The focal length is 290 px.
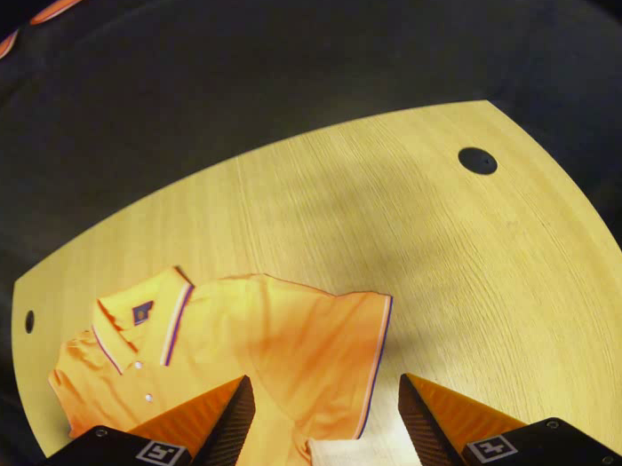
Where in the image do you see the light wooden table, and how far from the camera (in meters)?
(458, 291), 0.243 meters

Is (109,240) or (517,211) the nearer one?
(517,211)

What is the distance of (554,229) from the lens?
25.1 cm

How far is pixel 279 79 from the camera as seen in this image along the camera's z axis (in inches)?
10.80

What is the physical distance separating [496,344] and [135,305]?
1.340 feet

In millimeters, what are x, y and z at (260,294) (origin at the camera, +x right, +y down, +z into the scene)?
(-51, 70, 280)

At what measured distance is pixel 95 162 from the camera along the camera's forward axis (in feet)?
0.93

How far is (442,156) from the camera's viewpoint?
0.33 m

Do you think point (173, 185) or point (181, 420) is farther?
point (173, 185)

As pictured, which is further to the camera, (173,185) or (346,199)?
(173,185)

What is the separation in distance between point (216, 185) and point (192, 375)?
0.28 m

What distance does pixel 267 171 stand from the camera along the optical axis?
1.211ft

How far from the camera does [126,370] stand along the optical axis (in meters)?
0.25

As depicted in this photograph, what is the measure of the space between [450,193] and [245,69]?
0.896 feet

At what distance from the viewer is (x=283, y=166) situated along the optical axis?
1.208ft

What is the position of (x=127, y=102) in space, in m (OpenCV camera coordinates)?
(-0.194, -0.165, 0.228)

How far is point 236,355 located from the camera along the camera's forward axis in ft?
0.82

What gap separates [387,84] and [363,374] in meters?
0.38
